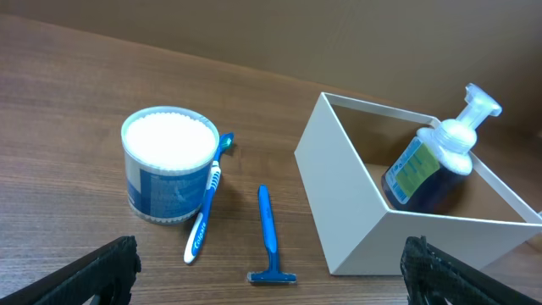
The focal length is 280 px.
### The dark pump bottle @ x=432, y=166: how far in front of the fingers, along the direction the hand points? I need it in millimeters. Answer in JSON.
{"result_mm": 207}

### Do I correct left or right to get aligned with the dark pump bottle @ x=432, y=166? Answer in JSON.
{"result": "right"}

